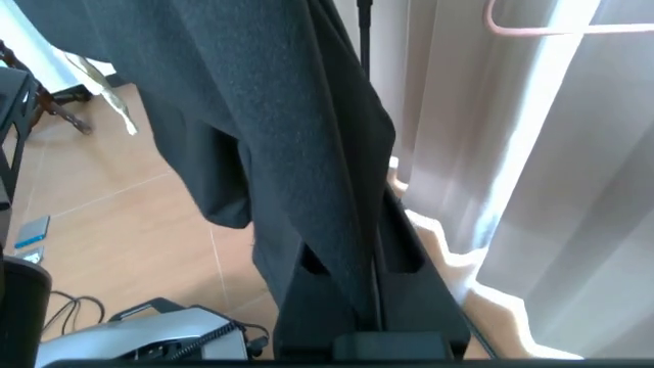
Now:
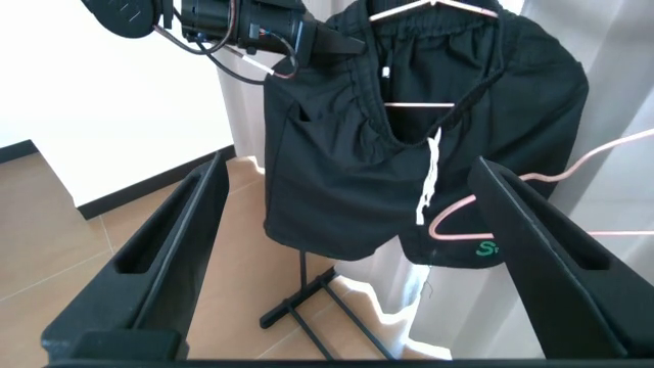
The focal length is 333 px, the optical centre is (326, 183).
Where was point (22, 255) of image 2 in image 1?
[129, 164]
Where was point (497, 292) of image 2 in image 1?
[593, 228]
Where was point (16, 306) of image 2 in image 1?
[123, 203]
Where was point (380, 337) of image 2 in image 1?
[444, 278]
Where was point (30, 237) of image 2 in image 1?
[134, 150]
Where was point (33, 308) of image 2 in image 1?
[134, 206]
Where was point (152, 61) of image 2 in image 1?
out of view
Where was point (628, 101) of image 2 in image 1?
out of view
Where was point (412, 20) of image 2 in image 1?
out of view
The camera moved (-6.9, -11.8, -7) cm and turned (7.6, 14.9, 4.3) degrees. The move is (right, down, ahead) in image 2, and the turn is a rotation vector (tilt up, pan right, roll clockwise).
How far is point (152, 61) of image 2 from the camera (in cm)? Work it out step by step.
Match in image 1: out of view, so can't triangulate
Depth ≈ 140.1 cm
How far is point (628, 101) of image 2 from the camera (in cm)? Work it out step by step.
Match in image 1: out of view, so can't triangulate
Depth ≈ 42.7 cm
